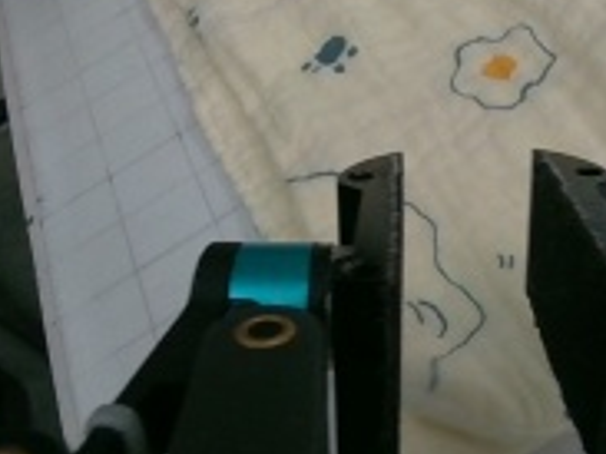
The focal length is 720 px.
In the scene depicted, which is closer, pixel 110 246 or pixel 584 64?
pixel 584 64

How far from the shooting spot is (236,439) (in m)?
0.06

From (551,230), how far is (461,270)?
0.06 meters

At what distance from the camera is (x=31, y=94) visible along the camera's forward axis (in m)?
0.26

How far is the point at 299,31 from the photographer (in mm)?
222

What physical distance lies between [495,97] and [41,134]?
15.0 cm

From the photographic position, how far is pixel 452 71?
7.37 inches

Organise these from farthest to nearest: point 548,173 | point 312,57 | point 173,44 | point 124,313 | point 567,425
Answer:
point 173,44
point 312,57
point 124,313
point 567,425
point 548,173

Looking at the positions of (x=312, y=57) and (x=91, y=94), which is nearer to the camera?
(x=312, y=57)

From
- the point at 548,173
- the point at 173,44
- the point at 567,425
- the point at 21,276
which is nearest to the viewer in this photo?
the point at 548,173

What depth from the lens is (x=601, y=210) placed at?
8.3cm

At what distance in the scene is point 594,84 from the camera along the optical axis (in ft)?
0.54

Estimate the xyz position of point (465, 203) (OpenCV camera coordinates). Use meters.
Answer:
(0.037, -0.005, 0.162)

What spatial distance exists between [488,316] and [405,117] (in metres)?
0.06

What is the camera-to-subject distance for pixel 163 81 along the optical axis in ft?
0.77

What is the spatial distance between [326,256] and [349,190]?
0.02 meters

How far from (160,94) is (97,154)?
0.088ft

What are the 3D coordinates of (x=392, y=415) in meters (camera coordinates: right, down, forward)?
(0.010, 0.021, 0.080)

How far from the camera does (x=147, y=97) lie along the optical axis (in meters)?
0.23

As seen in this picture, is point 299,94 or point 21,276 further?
point 21,276

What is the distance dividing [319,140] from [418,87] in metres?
0.03

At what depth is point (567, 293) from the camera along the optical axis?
86 millimetres

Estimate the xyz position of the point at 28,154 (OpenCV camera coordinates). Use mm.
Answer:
(-87, -24, 242)
